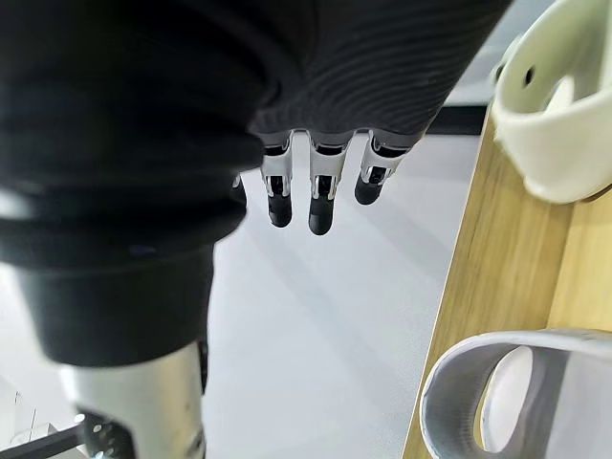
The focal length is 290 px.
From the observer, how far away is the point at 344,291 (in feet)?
1.219

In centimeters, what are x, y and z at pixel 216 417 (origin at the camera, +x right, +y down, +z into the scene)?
(-12.2, 26.4, 43.6)

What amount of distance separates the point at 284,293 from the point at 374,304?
12.8cm

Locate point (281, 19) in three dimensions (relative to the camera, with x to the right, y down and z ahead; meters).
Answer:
(-0.002, -0.031, 0.040)

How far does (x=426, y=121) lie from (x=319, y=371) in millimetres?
355

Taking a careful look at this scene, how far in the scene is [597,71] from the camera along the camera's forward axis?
0.145 m

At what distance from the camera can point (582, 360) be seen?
0.518 feet

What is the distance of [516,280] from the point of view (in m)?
0.227

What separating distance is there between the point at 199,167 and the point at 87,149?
0.015 metres

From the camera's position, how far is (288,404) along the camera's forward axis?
1.265ft

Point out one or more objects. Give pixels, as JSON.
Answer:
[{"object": "cream slipper", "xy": [564, 106]}]

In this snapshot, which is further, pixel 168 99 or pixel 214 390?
pixel 214 390

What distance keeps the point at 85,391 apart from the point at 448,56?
93mm

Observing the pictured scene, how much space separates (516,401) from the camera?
0.660 ft

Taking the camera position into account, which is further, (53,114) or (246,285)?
(246,285)

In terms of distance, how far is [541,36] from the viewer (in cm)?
15.1

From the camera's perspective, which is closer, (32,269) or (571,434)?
(32,269)

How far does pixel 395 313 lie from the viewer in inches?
13.32
